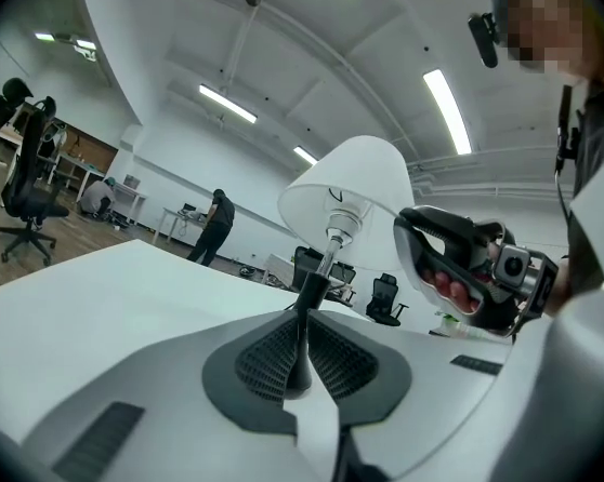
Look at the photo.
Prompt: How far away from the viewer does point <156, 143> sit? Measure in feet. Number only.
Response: 8.8

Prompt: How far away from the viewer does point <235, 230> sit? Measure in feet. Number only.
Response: 13.7

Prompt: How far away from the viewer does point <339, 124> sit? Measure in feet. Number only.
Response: 9.0

